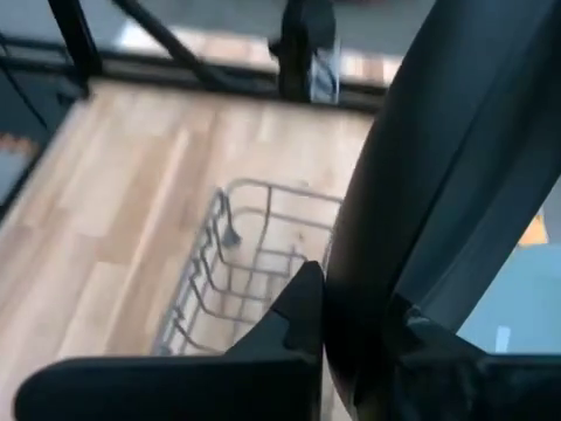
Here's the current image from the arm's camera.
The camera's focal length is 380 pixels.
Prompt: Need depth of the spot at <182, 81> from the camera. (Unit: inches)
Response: 26.5 inches

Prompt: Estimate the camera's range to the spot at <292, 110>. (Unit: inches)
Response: 26.9 inches

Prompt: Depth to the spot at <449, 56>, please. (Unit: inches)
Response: 2.8 inches

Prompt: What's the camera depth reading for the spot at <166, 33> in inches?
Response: 23.8 inches

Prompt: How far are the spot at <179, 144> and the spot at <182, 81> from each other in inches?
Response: 5.3 inches

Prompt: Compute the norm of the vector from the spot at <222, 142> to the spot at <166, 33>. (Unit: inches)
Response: 7.5 inches

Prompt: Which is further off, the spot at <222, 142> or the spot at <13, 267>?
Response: The spot at <222, 142>

